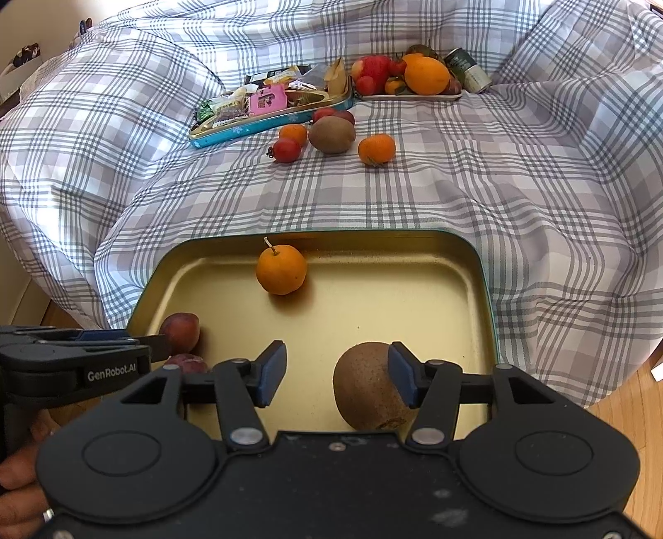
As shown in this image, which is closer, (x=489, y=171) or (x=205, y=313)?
(x=205, y=313)

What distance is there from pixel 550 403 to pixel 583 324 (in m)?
0.274

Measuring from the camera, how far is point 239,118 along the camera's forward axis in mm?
461

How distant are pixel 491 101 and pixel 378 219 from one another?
36.1 centimetres

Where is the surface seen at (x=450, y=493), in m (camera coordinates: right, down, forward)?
(0.019, 0.037, 0.041)

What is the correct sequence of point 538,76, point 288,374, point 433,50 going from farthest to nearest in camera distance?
point 433,50
point 538,76
point 288,374

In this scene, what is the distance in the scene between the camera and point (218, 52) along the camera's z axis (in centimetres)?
53.2

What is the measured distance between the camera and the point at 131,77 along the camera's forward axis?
41.9 cm

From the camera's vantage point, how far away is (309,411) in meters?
0.214

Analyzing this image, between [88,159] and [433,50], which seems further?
[433,50]

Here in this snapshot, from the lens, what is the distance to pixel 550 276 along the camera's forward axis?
0.219m

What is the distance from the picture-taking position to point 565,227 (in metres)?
0.245

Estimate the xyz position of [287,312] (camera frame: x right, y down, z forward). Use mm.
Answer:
(-46, 34, 270)

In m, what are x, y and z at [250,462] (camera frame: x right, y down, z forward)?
(-0.017, 0.035, 0.049)

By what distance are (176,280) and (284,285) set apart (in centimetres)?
14.3

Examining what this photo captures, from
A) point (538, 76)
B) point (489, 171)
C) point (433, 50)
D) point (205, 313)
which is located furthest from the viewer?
point (433, 50)

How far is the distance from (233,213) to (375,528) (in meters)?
0.354

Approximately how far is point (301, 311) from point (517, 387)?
211 millimetres

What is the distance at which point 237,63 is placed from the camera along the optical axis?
556mm

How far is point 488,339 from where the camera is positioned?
0.206 m

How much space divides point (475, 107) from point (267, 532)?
1.802 feet

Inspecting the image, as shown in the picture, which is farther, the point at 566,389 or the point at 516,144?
the point at 516,144

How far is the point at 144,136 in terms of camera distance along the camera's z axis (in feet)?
1.517
